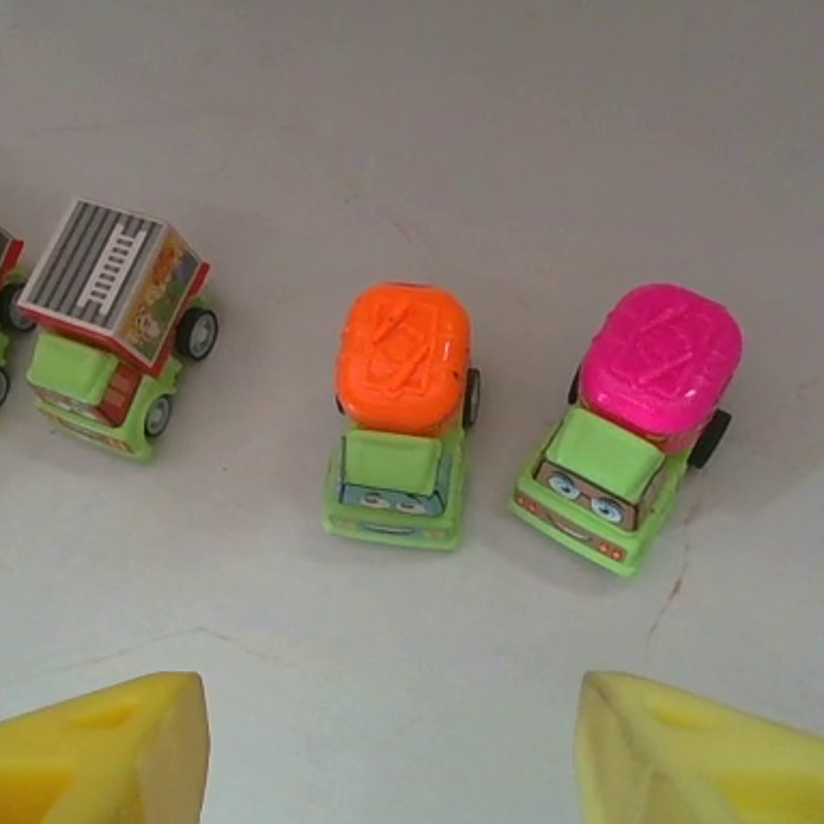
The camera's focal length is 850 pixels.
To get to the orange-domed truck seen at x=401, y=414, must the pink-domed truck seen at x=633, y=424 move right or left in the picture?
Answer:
Left.
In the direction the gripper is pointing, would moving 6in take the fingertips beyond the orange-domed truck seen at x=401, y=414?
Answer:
Yes.
